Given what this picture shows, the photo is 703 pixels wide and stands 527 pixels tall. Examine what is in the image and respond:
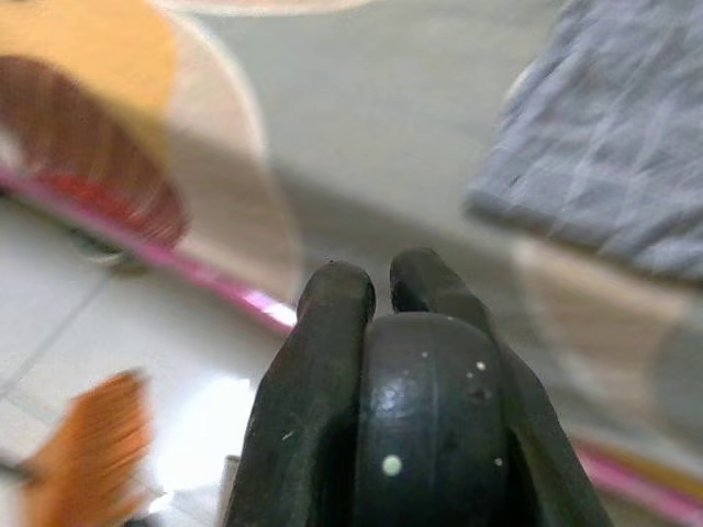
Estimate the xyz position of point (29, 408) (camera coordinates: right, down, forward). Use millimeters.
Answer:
(-561, 266, 774)

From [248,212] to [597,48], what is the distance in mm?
347

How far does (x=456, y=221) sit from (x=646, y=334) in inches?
6.20

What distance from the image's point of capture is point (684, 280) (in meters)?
0.30

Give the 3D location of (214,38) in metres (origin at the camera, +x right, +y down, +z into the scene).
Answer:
(-0.138, -0.215, 0.447)

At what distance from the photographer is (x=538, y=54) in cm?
43.5

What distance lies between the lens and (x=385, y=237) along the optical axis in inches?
14.52

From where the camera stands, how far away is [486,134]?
38.3cm

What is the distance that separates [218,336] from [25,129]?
1.461 ft

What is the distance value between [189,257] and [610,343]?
0.45 meters

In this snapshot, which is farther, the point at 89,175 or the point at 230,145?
the point at 89,175

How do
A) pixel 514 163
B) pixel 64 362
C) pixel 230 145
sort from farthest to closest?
pixel 64 362
pixel 230 145
pixel 514 163

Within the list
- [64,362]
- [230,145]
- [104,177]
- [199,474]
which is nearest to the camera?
[230,145]

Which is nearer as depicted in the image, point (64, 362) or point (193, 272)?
point (193, 272)

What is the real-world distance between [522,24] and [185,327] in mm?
726

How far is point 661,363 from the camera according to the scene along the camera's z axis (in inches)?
13.15

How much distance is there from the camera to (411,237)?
0.35m

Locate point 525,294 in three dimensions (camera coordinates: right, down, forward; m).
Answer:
(0.129, 0.030, 0.339)

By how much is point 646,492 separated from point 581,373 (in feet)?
0.57

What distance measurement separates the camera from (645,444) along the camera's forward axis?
0.40 m

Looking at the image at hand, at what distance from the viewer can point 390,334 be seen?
6.4cm

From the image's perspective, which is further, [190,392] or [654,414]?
[190,392]

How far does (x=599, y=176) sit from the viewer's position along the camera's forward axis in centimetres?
31.7
